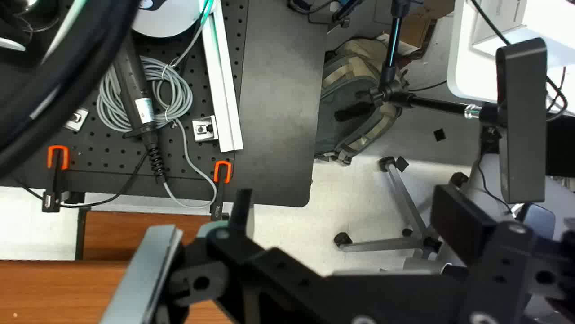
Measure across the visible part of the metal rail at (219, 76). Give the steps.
True size ≈ 3.8 cm
Edges: (208, 78), (232, 74)
Apparent size = √((232 − 208)² + (78 − 74)²) = 24 px
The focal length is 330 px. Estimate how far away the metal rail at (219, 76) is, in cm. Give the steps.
Distance from the camera = focal length × true size ÷ apparent size = 330 × 3.8 ÷ 24 = 52.2 cm
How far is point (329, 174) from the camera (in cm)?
143.2
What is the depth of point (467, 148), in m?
1.574
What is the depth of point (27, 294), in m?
0.509
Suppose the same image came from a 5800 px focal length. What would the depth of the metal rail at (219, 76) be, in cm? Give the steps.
Distance from the camera = focal length × true size ÷ apparent size = 5800 × 3.8 ÷ 24 = 918.3 cm
